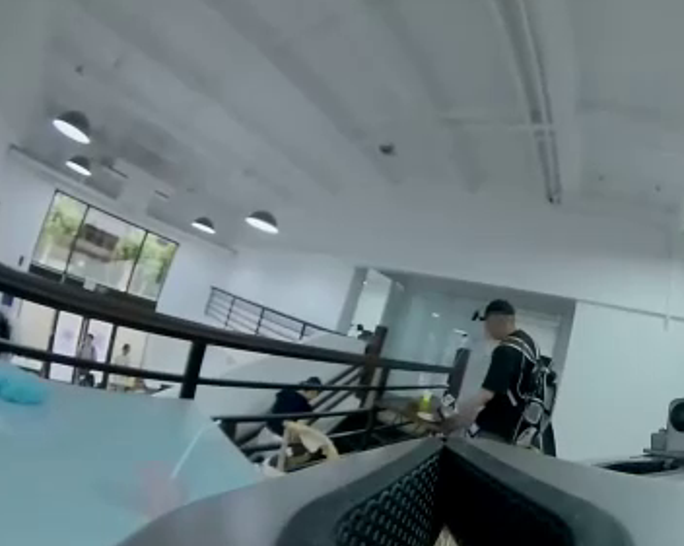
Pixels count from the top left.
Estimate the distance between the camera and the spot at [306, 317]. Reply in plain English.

In camera coordinates, the spot at [306, 317] has a depth of 5.39 m.

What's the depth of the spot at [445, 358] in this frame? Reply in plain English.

Measured from the camera, the spot at [445, 358] is 5.28 m away.

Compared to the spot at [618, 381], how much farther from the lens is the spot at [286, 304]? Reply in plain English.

The distance from the camera to the spot at [286, 304] minus the distance to the spot at [618, 381] comes out to 3.80 m.

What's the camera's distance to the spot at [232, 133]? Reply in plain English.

The distance from the camera to the spot at [232, 133] is 4.93 m.

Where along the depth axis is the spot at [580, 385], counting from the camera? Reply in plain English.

Measured from the camera, the spot at [580, 385] is 2.32 m away.

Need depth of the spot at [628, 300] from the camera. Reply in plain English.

Seen from the camera, the spot at [628, 300] lies at a depth of 2.17 m.

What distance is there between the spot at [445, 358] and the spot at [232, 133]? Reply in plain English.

Going straight from the spot at [445, 358] to the spot at [232, 133] covers 5.59 m.

